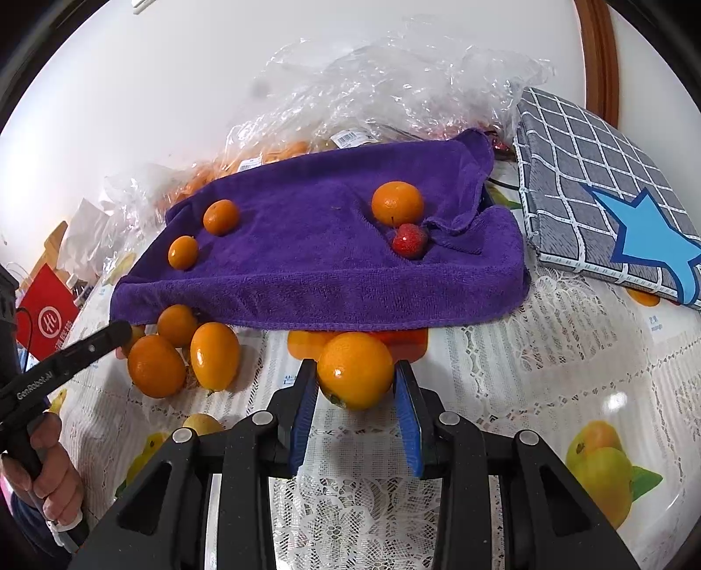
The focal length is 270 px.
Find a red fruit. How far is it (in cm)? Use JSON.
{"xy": [410, 240], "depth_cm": 16.5}
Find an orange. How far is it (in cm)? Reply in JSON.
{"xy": [356, 367], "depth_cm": 10.6}
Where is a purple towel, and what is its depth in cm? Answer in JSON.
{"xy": [307, 258], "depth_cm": 20.1}
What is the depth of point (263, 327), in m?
0.17
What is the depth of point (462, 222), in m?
0.17
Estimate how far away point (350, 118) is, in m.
0.30
